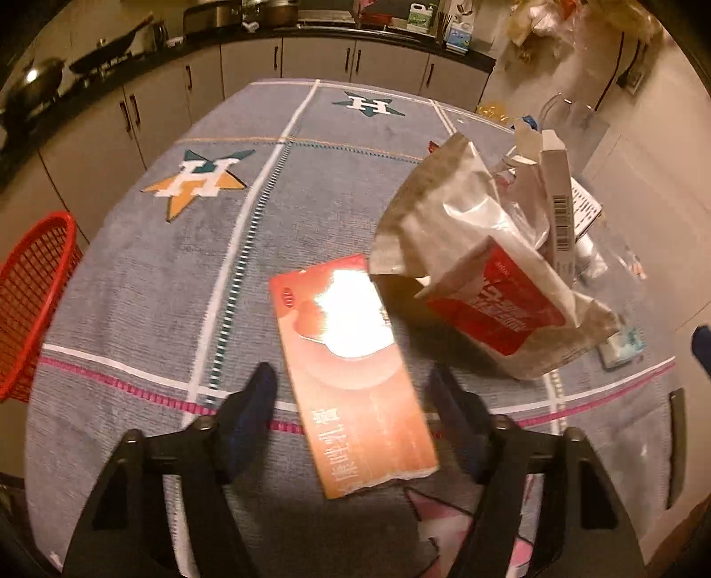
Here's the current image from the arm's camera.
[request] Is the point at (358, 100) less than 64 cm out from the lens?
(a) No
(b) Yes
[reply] b
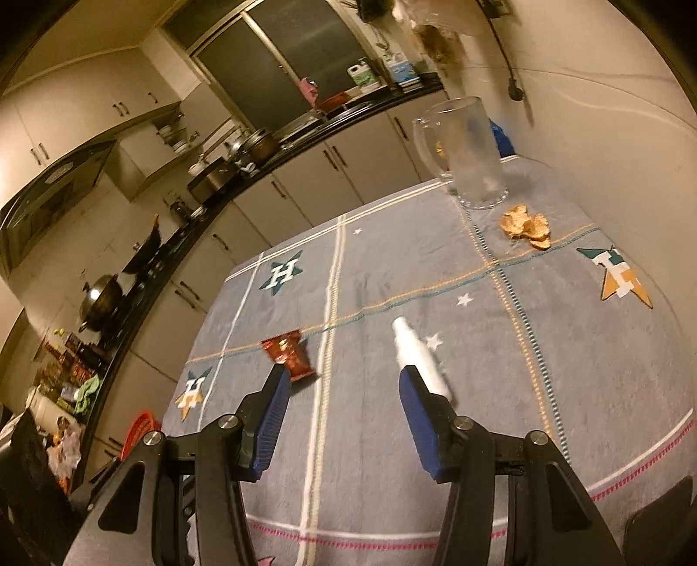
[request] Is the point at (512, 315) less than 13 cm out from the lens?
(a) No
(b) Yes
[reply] a
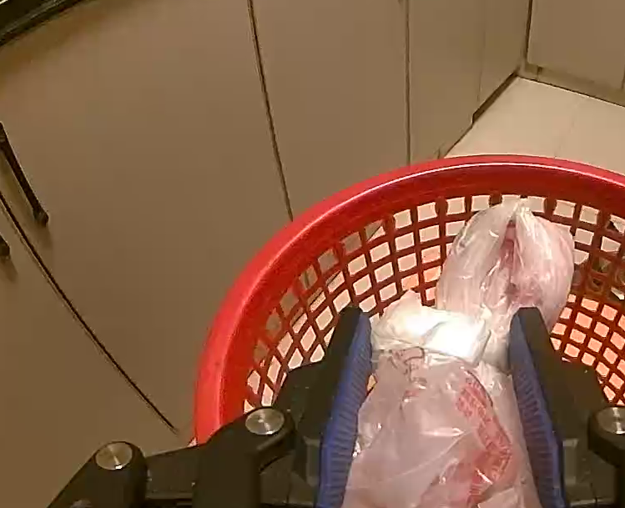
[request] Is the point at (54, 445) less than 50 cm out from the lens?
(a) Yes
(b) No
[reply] b
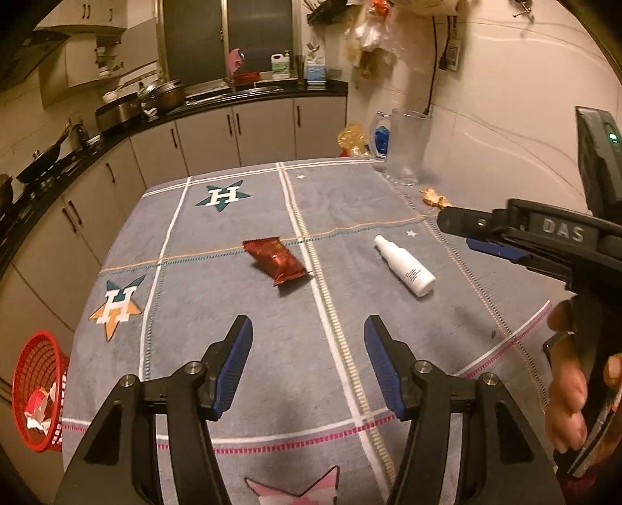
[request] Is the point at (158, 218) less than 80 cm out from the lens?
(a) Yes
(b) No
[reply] a
